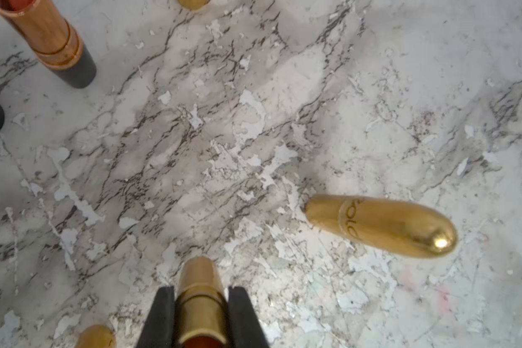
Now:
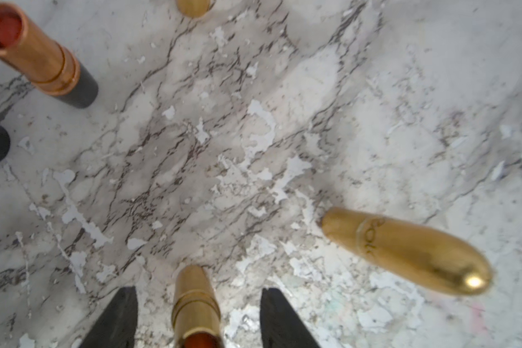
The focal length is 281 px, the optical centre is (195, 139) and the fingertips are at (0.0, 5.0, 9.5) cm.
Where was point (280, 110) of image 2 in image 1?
[270, 101]
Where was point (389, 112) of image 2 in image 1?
[369, 109]
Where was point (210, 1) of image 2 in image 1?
out of view
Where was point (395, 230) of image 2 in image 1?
[373, 205]
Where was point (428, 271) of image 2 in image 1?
[402, 237]
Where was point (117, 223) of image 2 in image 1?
[110, 202]
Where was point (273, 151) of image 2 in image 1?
[263, 139]
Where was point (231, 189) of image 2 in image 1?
[222, 173]
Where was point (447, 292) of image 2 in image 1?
[418, 256]
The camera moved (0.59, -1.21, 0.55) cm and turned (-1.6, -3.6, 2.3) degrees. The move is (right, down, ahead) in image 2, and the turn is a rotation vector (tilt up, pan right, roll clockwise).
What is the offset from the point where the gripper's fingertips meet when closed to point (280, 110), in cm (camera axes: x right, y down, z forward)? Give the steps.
Same point in image 1: (270, 101)
Lens distortion: small
Corrected for the turn = (270, 101) rotated by (1.6, 3.6, -2.3) degrees = (288, 89)
Disparity in y = 89 − 110 = -21 px
Pixels from centre = 89 − 139 = -50 px
Depth = (focal length × move down − pixels from centre × move ahead) ÷ disparity = (281 × (-1.21) − (-50) × 0.55) ÷ (-21) = (-340.01 − (-27.5)) ÷ (-21) = -312.51 ÷ (-21) = 14.9 cm
Right of the camera = (x − centre x) × depth ÷ focal length = (280 − 195) × 14.9 ÷ 281 = 4.5 cm
Down from the camera = (y − centre y) × depth ÷ focal length = (110 − 139) × 14.9 ÷ 281 = -1.5 cm
Offset = (right, down, depth) − fingertips = (4.5, -1.5, 14.9) − (0.0, 5.0, 9.5) = (4.5, -6.5, 5.4) cm
Between the fingers? no
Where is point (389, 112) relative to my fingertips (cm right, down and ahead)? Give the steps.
Same point in image 1: (369, 109)
Lens distortion: small
Corrected for the turn = (369, 109) rotated by (1.6, 3.6, -2.3) degrees = (394, 92)
Disparity in y = 92 − 112 = -20 px
Pixels from centre = 92 − 139 = -47 px
Depth = (focal length × move down − pixels from centre × move ahead) ÷ disparity = (281 × (-1.21) − (-47) × 0.55) ÷ (-20) = (-340.01 − (-25.85)) ÷ (-20) = -314.16 ÷ (-20) = 15.7 cm
Right of the camera = (x − centre x) × depth ÷ focal length = (389 − 195) × 15.7 ÷ 281 = 10.8 cm
Down from the camera = (y − centre y) × depth ÷ focal length = (112 − 139) × 15.7 ÷ 281 = -1.5 cm
Offset = (right, down, depth) − fingertips = (10.8, -1.5, 15.7) − (0.0, 5.0, 9.5) = (10.8, -6.5, 6.2) cm
Between the fingers? no
